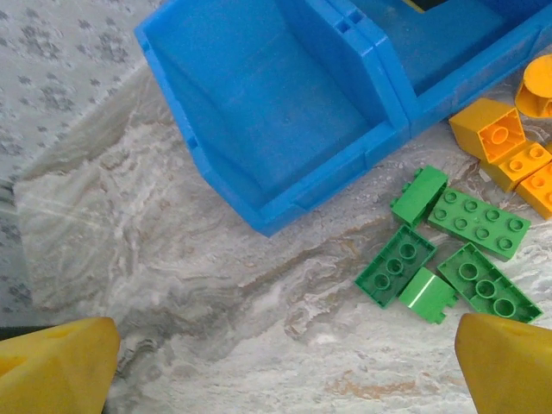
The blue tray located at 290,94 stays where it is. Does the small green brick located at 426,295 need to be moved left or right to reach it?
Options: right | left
left
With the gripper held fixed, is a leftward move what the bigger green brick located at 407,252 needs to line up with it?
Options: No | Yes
Yes
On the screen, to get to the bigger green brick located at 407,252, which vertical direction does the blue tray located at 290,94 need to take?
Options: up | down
down
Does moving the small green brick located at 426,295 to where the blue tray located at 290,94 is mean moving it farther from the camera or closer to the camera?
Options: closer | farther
farther
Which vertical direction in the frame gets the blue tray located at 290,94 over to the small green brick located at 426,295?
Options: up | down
down
